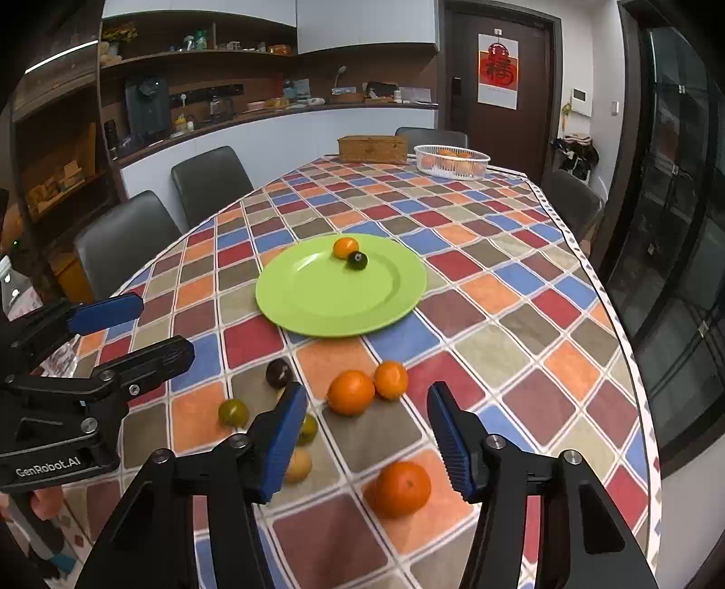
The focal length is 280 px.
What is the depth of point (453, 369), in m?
0.26
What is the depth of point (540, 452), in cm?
18.8
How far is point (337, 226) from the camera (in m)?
0.50
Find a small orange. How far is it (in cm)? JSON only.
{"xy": [351, 391], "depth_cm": 21.1}
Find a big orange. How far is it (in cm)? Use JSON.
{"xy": [398, 491], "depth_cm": 15.4}
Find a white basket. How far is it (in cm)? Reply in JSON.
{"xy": [469, 164], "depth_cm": 74.6}
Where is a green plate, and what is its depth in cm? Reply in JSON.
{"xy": [308, 291], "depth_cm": 35.2}
